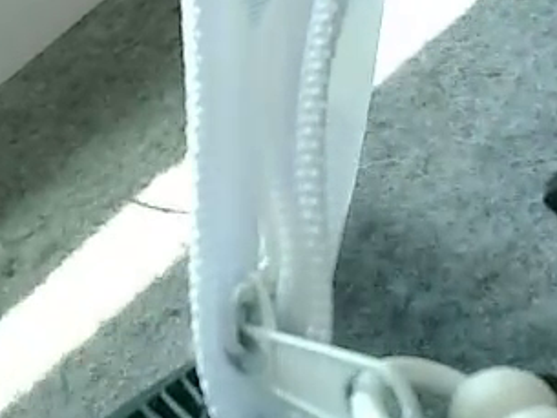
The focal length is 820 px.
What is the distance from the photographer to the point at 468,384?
89 millimetres

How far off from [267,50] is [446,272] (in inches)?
7.89

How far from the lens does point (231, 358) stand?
4.07 inches

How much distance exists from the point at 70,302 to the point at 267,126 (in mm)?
265

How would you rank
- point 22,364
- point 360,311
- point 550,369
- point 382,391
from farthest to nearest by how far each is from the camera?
point 22,364 → point 360,311 → point 550,369 → point 382,391

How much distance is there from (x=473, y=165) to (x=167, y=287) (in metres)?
0.133

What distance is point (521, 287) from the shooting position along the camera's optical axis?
281 millimetres

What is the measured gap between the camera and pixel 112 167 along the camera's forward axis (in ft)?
1.317

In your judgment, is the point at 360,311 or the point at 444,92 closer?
the point at 360,311

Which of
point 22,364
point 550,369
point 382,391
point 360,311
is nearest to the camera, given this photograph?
point 382,391

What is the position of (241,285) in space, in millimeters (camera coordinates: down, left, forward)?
(10, 5, 103)

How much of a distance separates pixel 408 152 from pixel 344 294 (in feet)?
0.232

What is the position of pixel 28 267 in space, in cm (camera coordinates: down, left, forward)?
(2.7, 11.4, 37.6)

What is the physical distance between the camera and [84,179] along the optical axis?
0.403 meters

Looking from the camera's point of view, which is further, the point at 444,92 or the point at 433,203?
the point at 444,92

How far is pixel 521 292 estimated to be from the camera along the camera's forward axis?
0.280 metres

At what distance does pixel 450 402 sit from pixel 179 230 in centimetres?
27.6

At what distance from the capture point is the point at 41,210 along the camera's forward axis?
39.9 cm

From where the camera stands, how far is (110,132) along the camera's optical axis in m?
0.420

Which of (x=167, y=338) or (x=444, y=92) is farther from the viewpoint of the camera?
(x=444, y=92)

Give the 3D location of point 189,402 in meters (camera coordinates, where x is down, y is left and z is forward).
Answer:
(0.026, 0.012, 0.111)

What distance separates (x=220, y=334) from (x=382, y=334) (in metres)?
0.194

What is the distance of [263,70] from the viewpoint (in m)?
0.109
